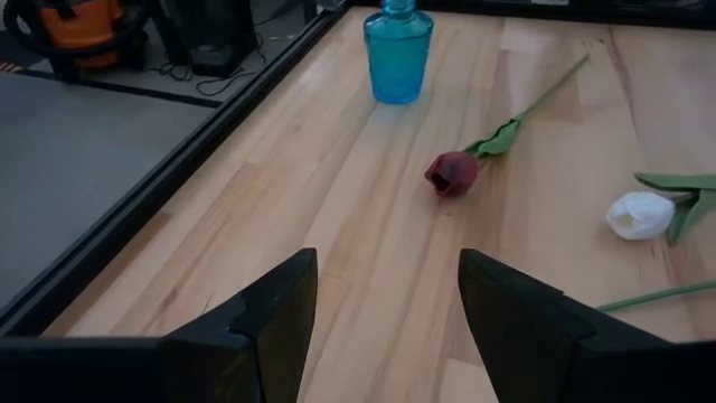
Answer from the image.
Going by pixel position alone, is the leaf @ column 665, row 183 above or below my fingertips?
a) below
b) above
b)

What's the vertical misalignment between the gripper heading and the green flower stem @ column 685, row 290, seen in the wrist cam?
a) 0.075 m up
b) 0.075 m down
b)

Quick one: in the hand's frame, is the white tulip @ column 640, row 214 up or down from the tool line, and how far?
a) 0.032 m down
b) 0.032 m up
a)

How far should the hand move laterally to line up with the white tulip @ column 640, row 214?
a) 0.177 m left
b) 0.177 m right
b)

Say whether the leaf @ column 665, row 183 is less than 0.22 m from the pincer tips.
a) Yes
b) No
b)

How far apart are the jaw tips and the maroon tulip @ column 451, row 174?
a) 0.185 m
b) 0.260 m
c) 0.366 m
a)

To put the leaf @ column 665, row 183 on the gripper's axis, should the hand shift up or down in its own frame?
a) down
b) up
a)

